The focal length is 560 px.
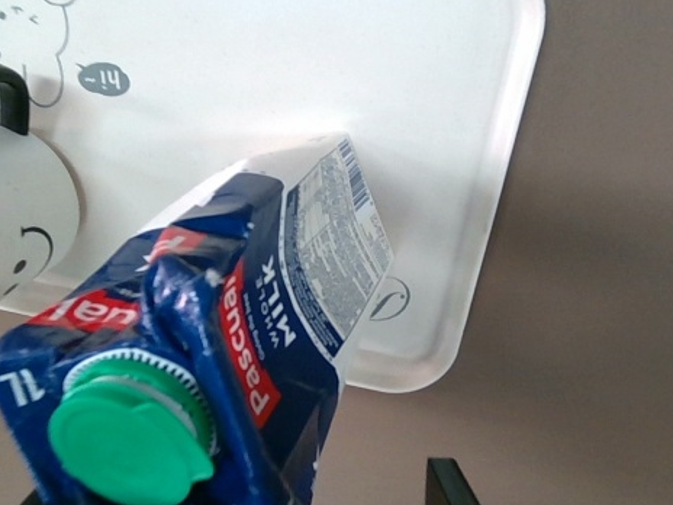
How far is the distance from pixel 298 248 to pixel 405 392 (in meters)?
0.173

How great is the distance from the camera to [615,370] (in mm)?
296

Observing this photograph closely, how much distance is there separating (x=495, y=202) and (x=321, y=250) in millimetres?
112

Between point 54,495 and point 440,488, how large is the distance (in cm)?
8.6

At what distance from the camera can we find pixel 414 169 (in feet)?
0.892

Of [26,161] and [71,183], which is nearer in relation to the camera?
[26,161]

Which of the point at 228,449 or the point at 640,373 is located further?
the point at 640,373

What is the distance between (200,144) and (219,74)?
0.117ft

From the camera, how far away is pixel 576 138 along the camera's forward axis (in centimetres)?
26.0

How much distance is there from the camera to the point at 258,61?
10.44 inches

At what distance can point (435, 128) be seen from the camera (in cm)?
26.5

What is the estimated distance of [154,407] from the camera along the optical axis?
0.327 ft

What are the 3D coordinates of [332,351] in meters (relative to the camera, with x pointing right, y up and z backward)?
(-0.001, -0.032, -0.180)

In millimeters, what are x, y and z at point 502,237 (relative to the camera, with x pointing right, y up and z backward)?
(81, 7, -280)

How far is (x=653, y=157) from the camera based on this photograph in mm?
258

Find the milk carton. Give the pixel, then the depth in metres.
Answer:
[199,382], 0.107 metres

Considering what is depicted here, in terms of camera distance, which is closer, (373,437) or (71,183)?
(71,183)

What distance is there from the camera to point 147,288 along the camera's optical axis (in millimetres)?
109
